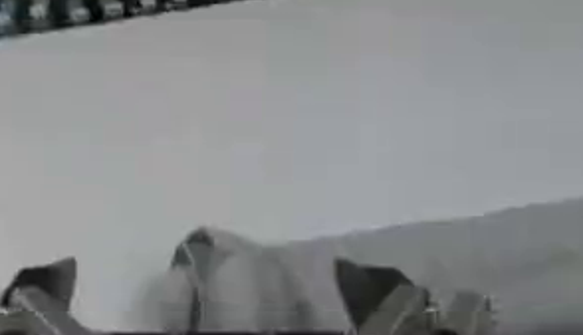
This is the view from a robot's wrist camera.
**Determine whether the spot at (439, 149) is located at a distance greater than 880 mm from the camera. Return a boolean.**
false

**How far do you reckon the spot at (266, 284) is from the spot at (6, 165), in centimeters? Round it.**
19 cm

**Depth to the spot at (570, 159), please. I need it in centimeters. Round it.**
36 cm

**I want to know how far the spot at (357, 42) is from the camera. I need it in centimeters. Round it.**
50 cm

